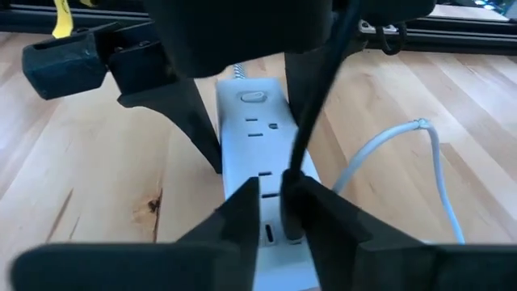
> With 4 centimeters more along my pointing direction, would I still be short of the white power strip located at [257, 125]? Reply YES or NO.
YES
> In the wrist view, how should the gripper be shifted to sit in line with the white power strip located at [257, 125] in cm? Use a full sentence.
You point straight at the white power strip located at [257, 125] after moving 1.1 centimeters left and 0.9 centimeters up.
